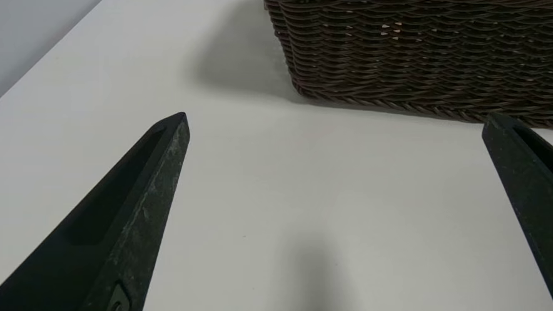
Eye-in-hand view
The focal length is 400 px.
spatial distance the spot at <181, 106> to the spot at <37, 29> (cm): 17.2
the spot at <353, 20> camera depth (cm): 23.7
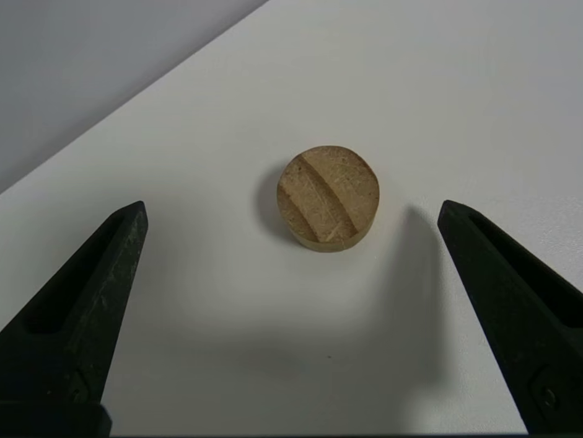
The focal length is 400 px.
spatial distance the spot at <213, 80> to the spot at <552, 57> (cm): 12.5
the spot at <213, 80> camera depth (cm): 15.8
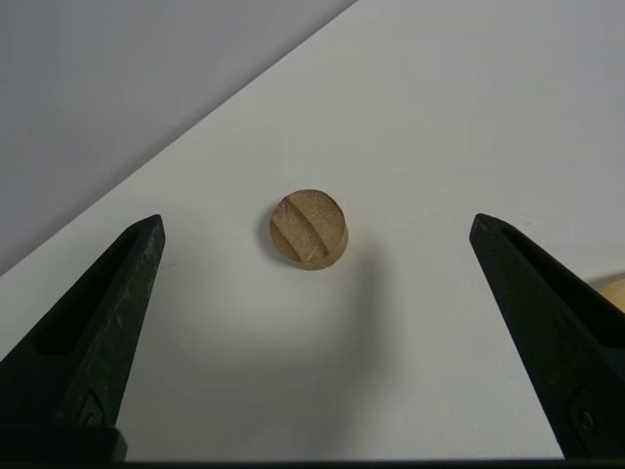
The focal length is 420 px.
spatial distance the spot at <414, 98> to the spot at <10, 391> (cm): 19.5
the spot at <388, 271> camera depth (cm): 19.0
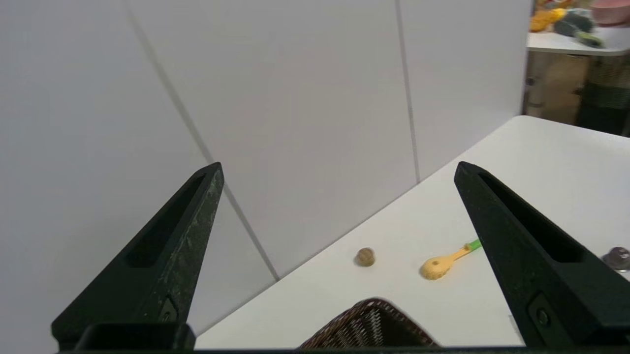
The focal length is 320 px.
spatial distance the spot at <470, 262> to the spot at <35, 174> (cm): 66.2
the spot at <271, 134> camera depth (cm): 51.3
